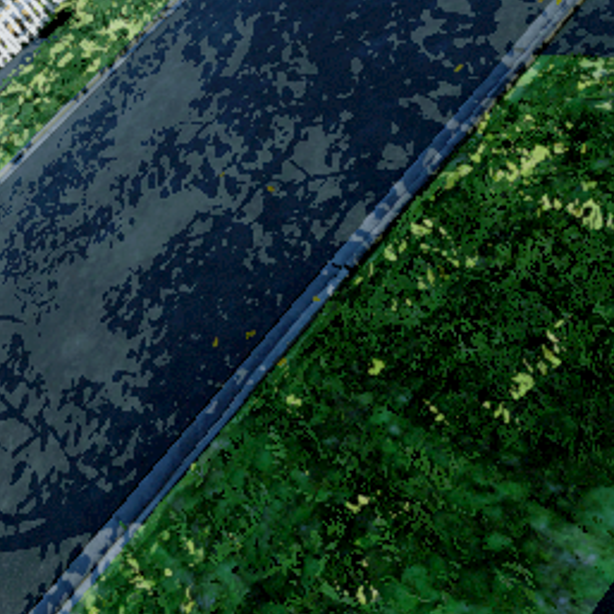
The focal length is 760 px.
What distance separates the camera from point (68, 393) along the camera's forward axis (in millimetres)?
7587

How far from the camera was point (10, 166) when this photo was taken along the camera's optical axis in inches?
453

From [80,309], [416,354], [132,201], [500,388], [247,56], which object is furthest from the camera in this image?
[247,56]

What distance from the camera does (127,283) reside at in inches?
323

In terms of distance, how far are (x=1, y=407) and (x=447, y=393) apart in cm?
470

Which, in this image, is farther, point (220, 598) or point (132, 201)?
point (132, 201)

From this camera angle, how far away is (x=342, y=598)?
520cm

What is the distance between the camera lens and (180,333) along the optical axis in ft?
24.2

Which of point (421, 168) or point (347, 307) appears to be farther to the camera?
point (421, 168)

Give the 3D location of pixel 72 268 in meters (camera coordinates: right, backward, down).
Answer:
(-2.78, -8.85, -0.43)

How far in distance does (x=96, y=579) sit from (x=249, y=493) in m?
1.42

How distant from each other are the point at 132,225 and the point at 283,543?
445cm

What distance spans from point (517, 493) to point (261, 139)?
485 cm

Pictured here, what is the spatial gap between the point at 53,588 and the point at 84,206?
4853 mm

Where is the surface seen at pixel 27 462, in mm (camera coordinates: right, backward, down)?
(-2666, -7269, 1469)

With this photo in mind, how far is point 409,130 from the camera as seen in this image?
762 cm

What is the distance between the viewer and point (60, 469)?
23.0 feet

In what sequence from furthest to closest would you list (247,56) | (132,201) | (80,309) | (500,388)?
(247,56) → (132,201) → (80,309) → (500,388)

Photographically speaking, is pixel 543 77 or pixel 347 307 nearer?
pixel 347 307

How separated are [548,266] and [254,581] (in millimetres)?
2968

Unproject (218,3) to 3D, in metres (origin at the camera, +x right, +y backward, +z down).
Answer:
(-1.34, -11.44, -4.76)

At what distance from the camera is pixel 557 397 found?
538 cm

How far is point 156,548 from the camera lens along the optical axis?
6115mm
